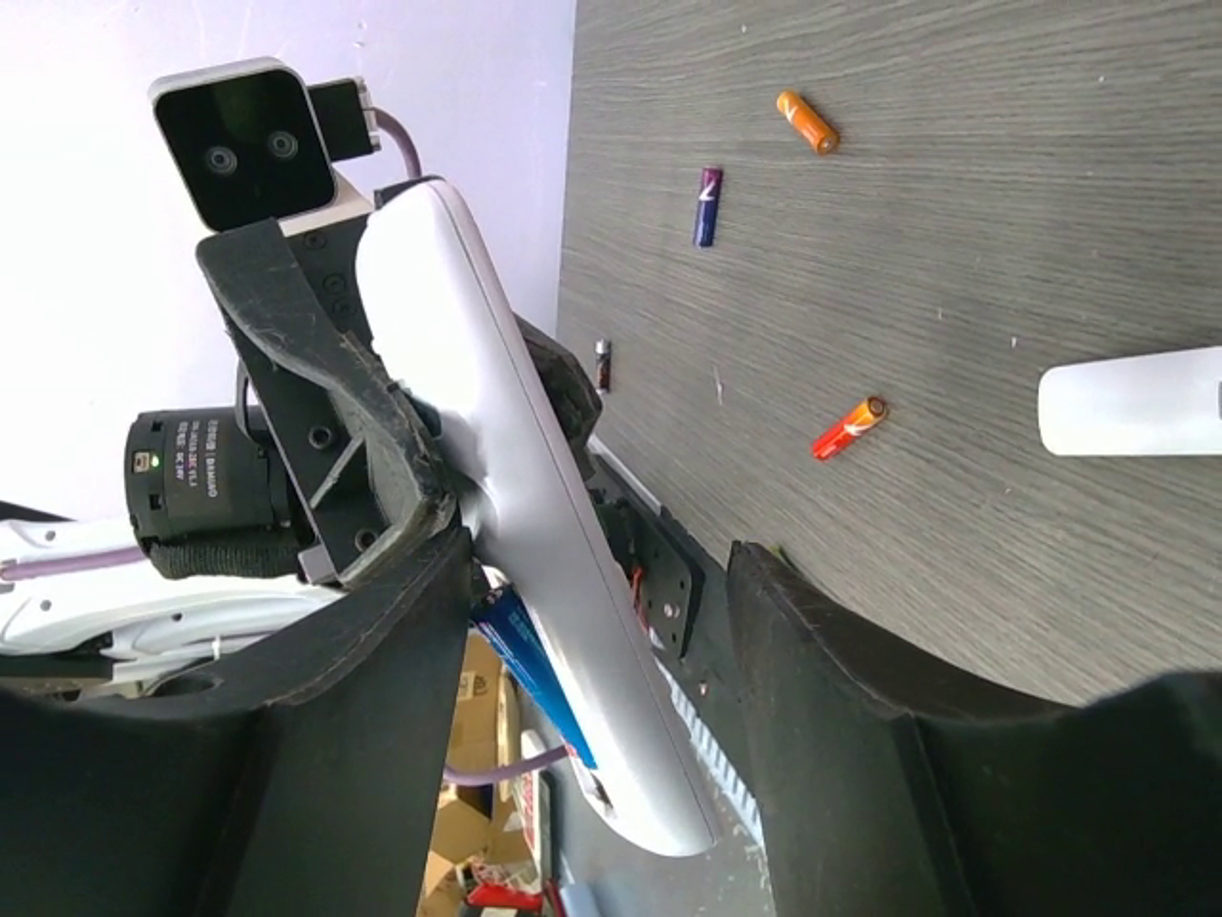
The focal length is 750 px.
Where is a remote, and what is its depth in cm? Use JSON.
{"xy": [516, 478], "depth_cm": 13.0}
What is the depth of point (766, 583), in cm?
11.4
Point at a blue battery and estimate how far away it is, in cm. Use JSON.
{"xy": [545, 679], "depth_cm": 14.5}
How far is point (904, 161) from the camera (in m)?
0.28
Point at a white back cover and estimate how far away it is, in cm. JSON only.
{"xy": [1131, 402], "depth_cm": 20.4}
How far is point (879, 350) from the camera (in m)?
0.30
